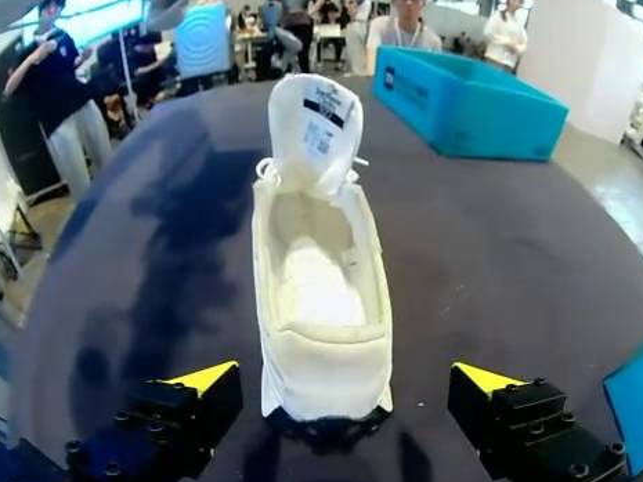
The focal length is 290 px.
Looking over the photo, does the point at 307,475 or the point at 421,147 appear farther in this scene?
the point at 421,147

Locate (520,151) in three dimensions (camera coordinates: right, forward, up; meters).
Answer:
(0.377, 0.447, 0.183)

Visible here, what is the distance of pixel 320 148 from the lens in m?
0.195

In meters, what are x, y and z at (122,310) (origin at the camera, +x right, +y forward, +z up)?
(-0.205, 0.240, -0.065)

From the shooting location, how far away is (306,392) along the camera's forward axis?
11.9 centimetres

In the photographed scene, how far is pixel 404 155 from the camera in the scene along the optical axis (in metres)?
0.437

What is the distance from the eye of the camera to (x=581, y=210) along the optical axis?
0.357 metres

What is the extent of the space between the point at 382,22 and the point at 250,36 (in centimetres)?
290.9

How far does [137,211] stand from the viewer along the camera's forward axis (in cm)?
35.3

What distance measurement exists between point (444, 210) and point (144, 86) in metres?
3.690

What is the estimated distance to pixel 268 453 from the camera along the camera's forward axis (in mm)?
159

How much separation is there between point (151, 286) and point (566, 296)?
451mm

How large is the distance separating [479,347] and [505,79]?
677mm

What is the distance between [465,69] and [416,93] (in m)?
0.363

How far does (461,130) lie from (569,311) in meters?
0.316

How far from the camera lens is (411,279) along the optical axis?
0.264 meters

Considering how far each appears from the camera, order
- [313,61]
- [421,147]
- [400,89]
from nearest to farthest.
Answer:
[421,147], [400,89], [313,61]

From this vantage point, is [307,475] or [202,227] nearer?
[307,475]

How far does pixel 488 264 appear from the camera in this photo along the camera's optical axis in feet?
0.900

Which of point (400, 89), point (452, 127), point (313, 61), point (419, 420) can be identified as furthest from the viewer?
point (313, 61)

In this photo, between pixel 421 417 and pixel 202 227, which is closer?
pixel 421 417

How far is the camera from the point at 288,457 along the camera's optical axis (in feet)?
0.515

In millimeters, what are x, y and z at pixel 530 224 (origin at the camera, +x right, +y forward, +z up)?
(283, 323, 28)
